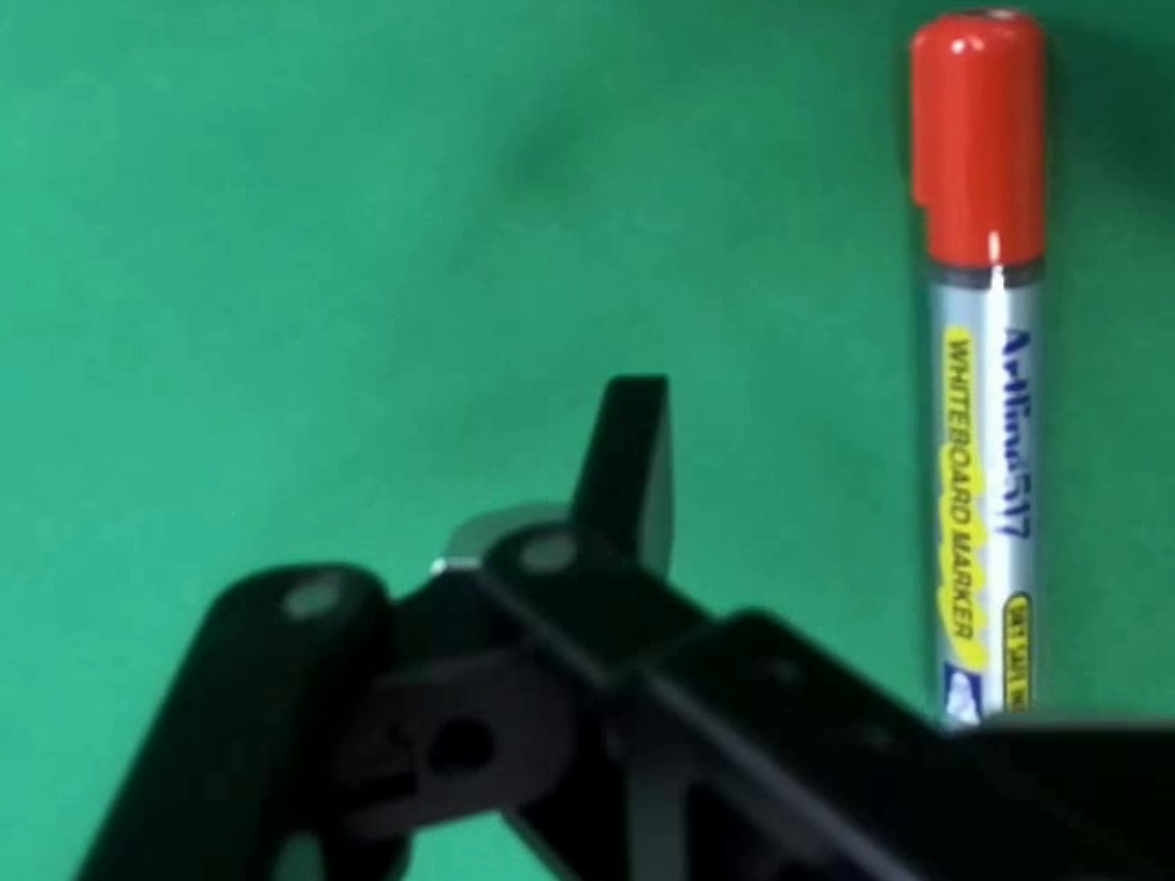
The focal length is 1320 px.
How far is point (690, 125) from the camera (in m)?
0.204
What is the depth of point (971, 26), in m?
0.193
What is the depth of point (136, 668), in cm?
23.4
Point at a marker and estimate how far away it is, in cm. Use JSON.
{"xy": [980, 156], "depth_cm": 19.6}
